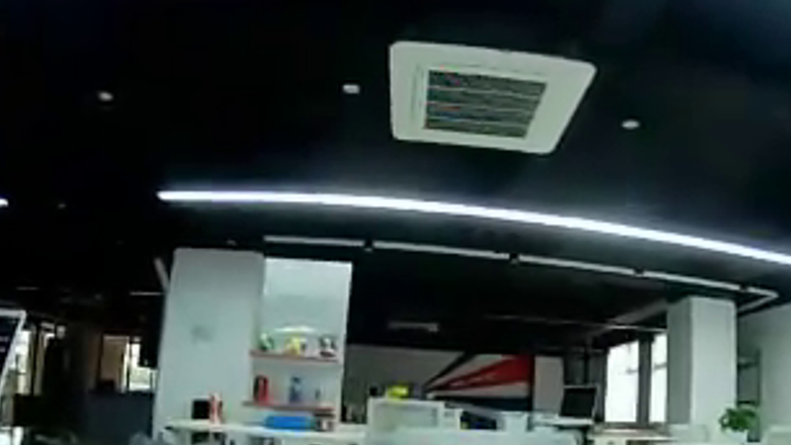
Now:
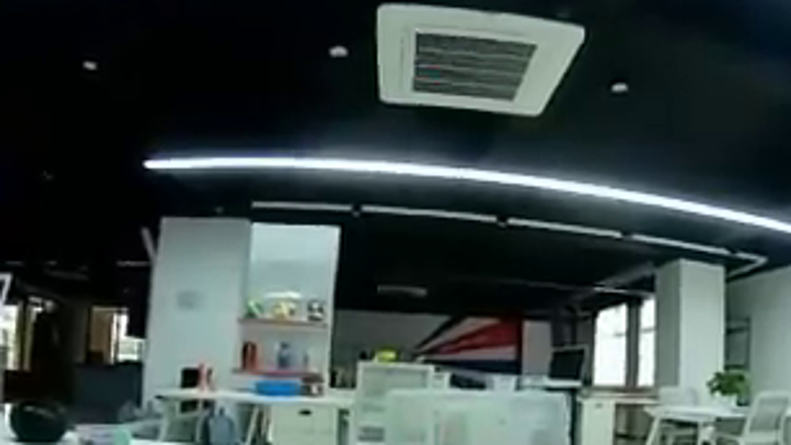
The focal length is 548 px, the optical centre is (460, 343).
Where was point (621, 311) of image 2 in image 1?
[633, 348]
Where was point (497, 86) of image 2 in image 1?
[508, 124]
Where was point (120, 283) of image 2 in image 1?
[133, 312]
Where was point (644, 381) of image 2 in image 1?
[656, 418]
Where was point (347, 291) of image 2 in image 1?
[359, 326]
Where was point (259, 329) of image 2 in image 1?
[271, 363]
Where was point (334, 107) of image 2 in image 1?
[346, 143]
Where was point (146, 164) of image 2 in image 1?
[159, 195]
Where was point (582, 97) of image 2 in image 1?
[593, 134]
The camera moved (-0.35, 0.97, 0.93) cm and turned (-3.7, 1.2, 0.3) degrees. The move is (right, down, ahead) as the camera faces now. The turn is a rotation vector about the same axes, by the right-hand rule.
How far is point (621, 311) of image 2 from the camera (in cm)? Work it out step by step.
Match in image 1: (633, 348)
Lens distortion: small
Without the rotation = (633, 348) rotated by (3.7, -1.2, -0.3) degrees = (621, 312)
Parallax in y = 312 - 311 = 1 px, too small to triangulate
Depth by eye: about 604.6 cm
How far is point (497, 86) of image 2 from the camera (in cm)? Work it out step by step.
Match in image 1: (508, 124)
Lens distortion: too large to triangulate
Depth by eye: about 267.0 cm
